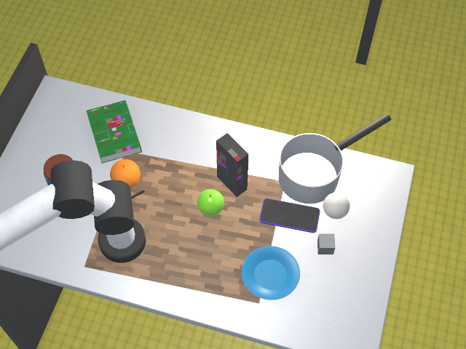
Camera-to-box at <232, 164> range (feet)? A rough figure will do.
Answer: ~6 feet.
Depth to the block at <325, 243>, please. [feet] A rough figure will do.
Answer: ~6 feet.
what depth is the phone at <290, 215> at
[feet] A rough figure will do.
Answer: ~6 feet.
